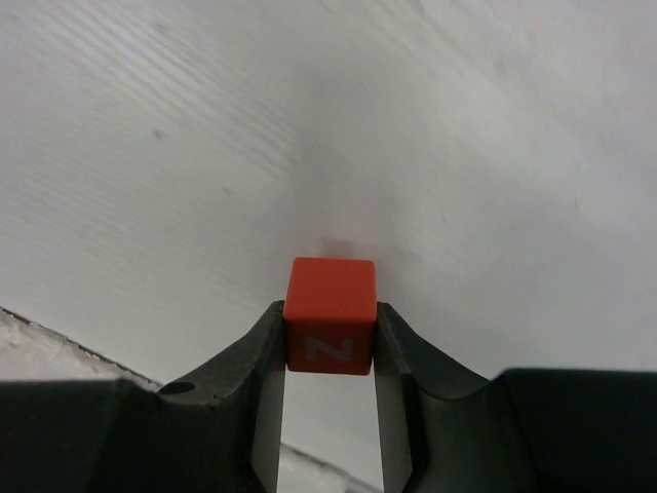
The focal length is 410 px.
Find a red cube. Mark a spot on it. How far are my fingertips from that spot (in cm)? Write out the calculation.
Where the fingertips would meet: at (332, 301), depth ≈ 14.9 cm
Red cube: at (329, 291), depth ≈ 13.1 cm
Forward = object depth - fingertip depth = 13.1 - 14.9 = -1.8 cm
Right of the fingertips ≈ -0.1 cm
Down from the fingertips ≈ -0.6 cm
Straight-line distance = √(forward² + right² + down²) = √((-1.8)² + (-0.1)² + (-0.6)²) = 1.9 cm
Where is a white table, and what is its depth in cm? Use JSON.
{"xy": [155, 154], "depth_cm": 14.6}
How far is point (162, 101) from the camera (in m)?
0.138
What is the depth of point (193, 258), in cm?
16.4
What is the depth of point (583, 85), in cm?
12.9
